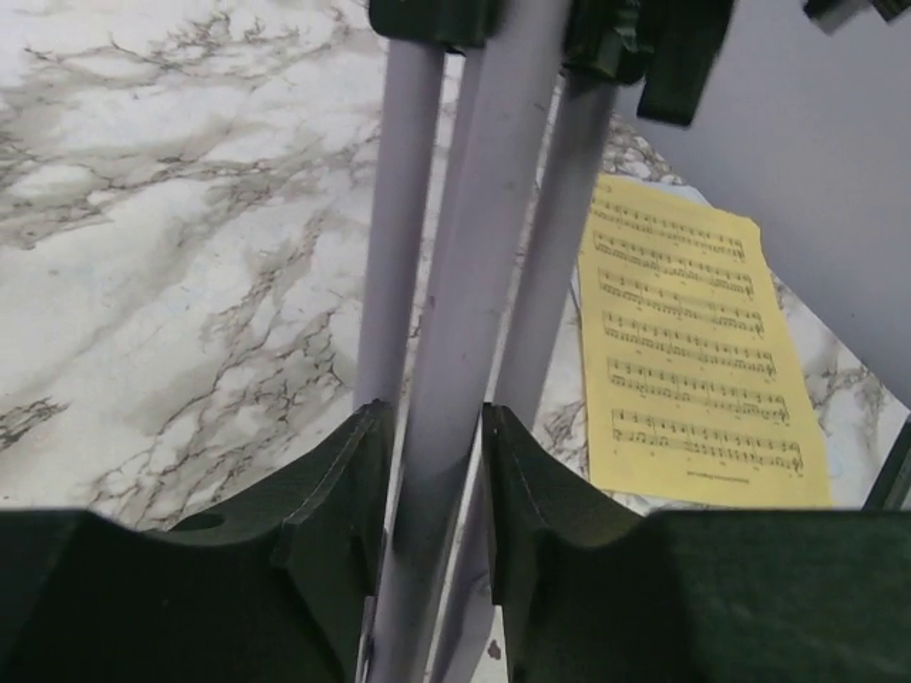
For someone facing the lens head-on, which arm, right or left, could reach the yellow sheet-music page without crossing their body?
[A] right [B] left
B
Which vertical line of a 3x3 composition grid lies closer to the yellow sheet-music page: right or left?
[A] right [B] left
A
